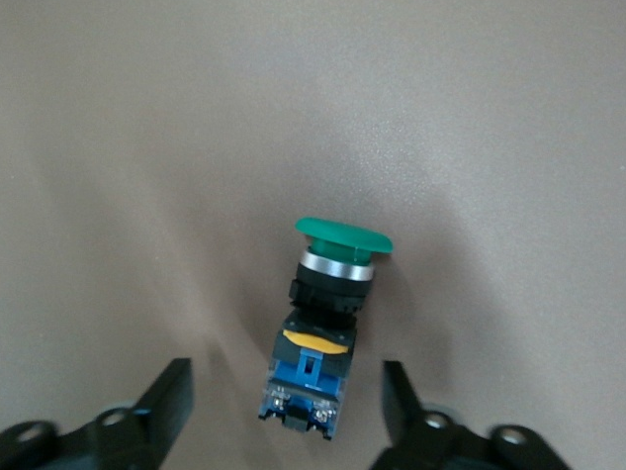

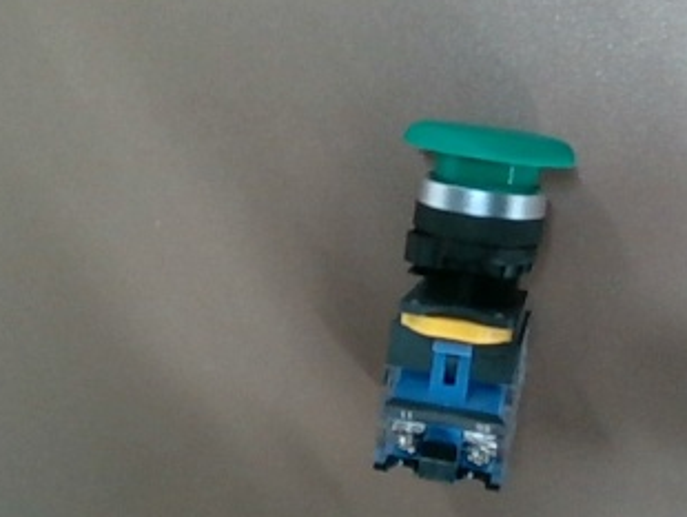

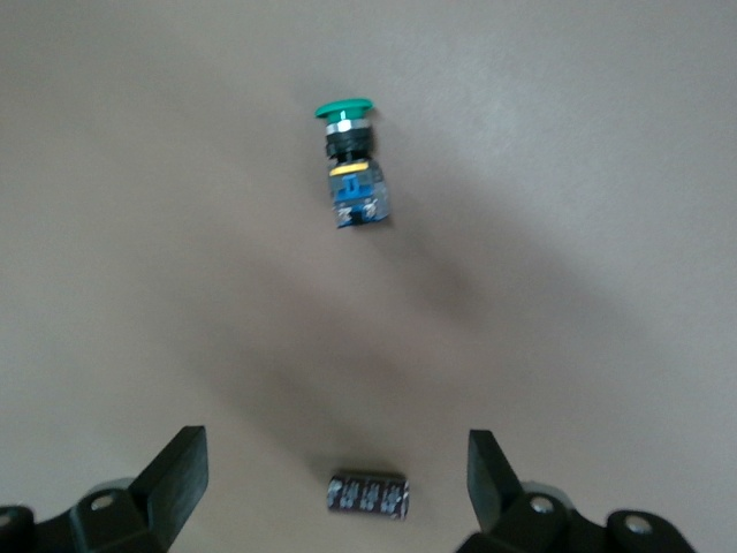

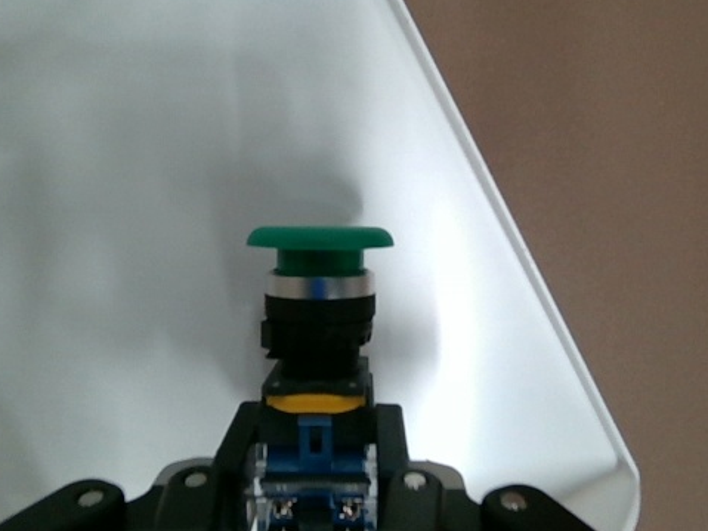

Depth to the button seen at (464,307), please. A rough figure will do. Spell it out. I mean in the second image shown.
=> Eighteen centimetres.
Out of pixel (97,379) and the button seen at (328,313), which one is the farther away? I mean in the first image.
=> Pixel (97,379).
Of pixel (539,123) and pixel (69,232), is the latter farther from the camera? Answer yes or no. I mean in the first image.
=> Yes.
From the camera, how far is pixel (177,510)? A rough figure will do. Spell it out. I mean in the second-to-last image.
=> Thirteen centimetres.
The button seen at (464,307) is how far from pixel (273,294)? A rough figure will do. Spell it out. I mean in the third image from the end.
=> Six centimetres.
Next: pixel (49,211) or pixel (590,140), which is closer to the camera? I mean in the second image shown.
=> Pixel (590,140).
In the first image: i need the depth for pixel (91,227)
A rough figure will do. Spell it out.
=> Nineteen centimetres.
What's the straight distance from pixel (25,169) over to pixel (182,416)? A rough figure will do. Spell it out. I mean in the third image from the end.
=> Eight centimetres.
